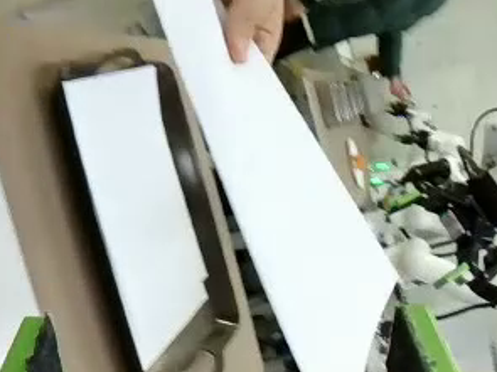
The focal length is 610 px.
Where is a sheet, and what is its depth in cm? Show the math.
Position in the image: (115, 108)
Endpoints: (107, 75), (175, 339)
Size in pixels = √((175 - 107)² + (339 - 75)²) = 273 px
Real size ≈ 31.9 cm
Depth = focal length · real size / size in pixels = 610 · 31.9 / 273 = 71.3 cm
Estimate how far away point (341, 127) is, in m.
2.361
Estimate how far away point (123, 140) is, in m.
0.693
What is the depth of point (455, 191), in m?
0.627
